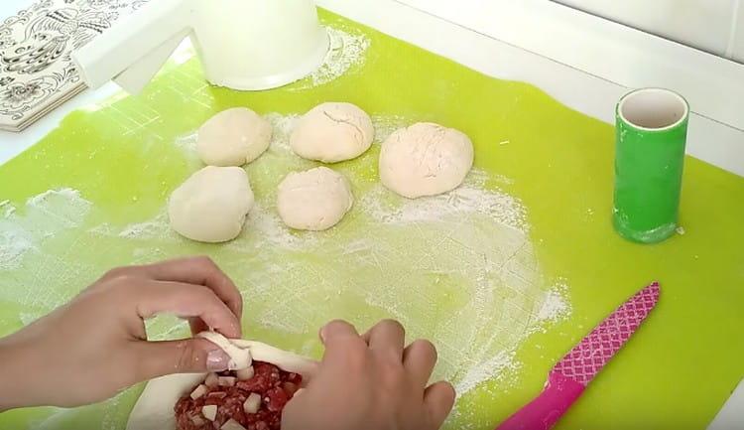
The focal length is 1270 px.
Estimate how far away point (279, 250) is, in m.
0.973
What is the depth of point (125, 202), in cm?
103.6
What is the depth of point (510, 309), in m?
0.890
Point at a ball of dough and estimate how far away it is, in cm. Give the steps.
Position in the image: (425, 160)
Edges: (380, 168), (472, 151)
Span in the image = sqrt((472 - 380)^2 + (168 - 151)^2) = 94 px
True span ≈ 7.2 cm
Depth = focal length * true span / span in the image = 1270 * 7.2 / 94 = 97.3 cm
